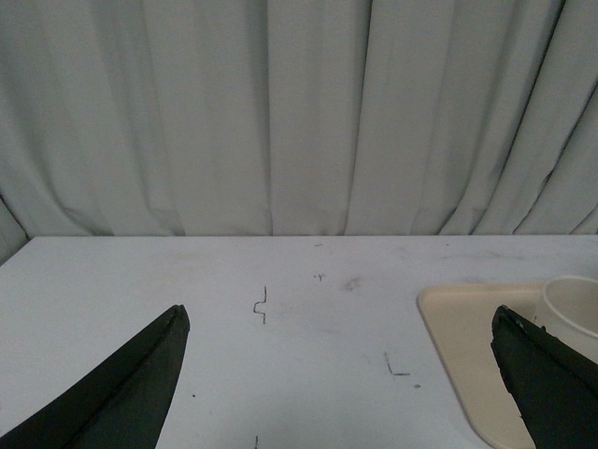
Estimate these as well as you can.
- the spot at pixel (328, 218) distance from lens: 59.4 centimeters
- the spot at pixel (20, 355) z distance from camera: 40.5 centimeters
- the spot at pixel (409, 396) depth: 36.5 centimeters
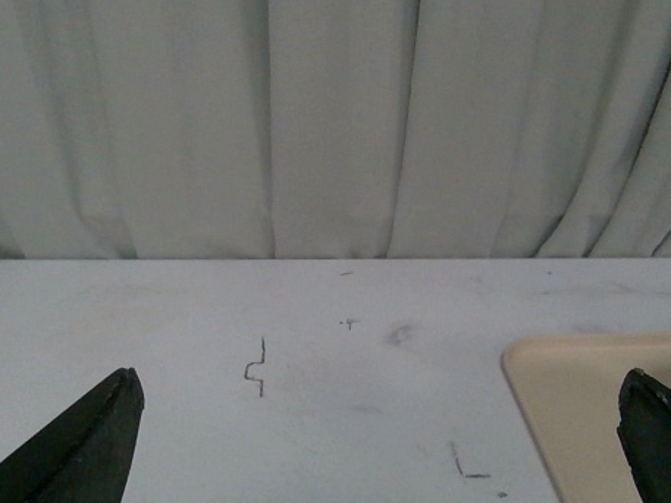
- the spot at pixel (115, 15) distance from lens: 44.2 centimeters
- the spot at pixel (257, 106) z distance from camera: 50.3 centimeters
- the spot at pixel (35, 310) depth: 53.5 centimeters
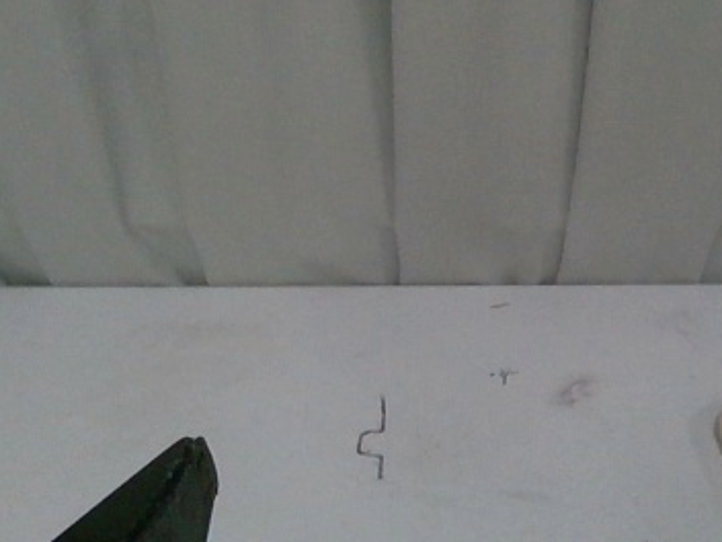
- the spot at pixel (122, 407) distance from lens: 52.0 centimeters
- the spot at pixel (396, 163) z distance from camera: 53.8 centimeters
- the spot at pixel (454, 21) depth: 47.5 centimeters
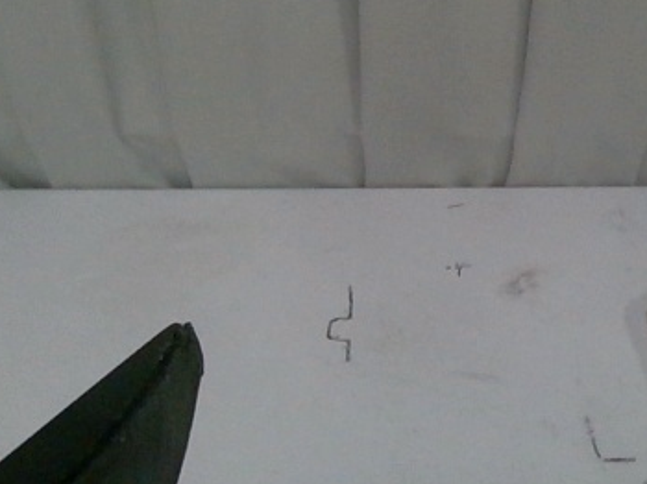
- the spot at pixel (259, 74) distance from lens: 54.0 centimeters
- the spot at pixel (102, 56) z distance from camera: 54.2 centimeters
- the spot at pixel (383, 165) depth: 59.7 centimeters
